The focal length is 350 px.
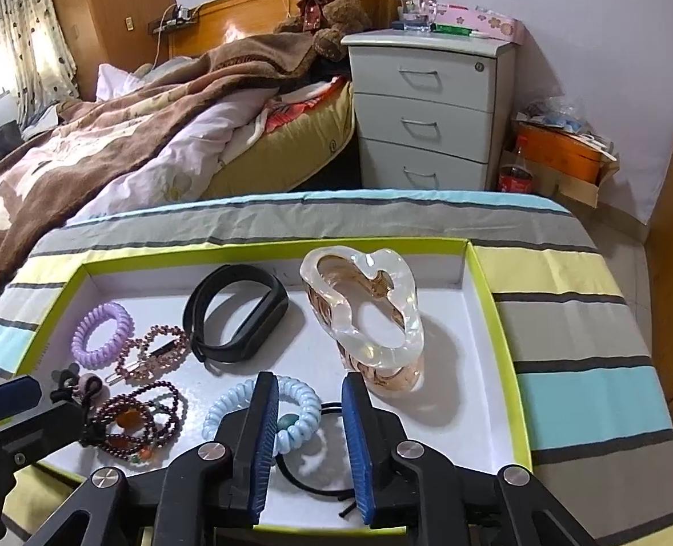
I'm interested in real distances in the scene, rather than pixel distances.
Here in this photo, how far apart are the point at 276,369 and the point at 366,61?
86.8 cm

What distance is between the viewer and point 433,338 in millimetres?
186

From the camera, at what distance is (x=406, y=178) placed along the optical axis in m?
0.981

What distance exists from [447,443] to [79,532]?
0.147 m

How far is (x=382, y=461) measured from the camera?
0.072m

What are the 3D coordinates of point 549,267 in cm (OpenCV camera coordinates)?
(15.3, -0.6, 21.9)

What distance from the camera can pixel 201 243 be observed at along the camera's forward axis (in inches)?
10.61

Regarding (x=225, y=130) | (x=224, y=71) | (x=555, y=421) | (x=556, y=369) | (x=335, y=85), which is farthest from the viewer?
(x=335, y=85)

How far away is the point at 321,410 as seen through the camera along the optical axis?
0.145 meters

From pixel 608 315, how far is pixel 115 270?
13.69 inches

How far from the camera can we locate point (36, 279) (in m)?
0.269

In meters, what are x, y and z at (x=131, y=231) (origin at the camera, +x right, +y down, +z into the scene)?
(-0.199, -0.044, 0.301)

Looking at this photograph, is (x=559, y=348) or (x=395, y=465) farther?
(x=559, y=348)

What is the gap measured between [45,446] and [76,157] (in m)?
0.963

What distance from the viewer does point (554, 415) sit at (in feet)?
0.472

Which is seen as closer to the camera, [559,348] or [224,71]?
[559,348]

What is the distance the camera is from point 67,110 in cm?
133.4

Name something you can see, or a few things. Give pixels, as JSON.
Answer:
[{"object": "pale-blue spiral hair tie", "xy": [301, 421]}]
